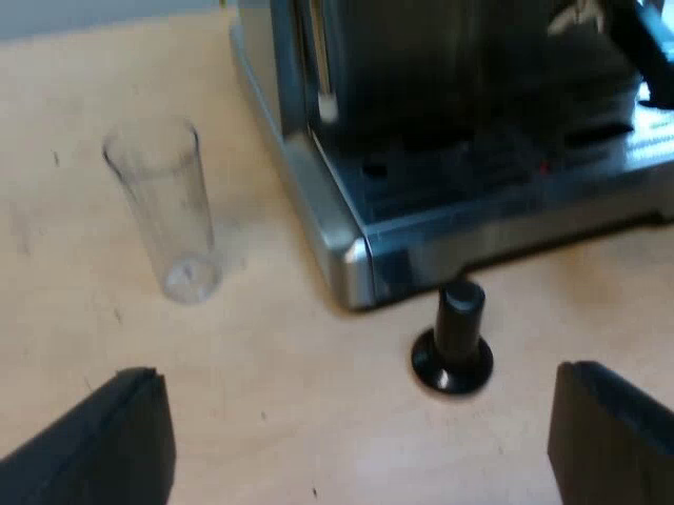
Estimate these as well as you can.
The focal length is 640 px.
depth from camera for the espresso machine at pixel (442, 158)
I'd estimate 0.440 m.
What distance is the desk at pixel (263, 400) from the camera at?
I'd say 0.381 m.
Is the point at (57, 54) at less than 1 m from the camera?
Yes.
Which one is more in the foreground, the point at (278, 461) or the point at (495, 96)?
Should be the point at (278, 461).
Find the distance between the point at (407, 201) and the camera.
Depth: 0.411 m.
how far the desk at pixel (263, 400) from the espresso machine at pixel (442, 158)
Best guess: 0.202 m.
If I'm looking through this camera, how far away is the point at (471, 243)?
Somewhere near 0.410 m.
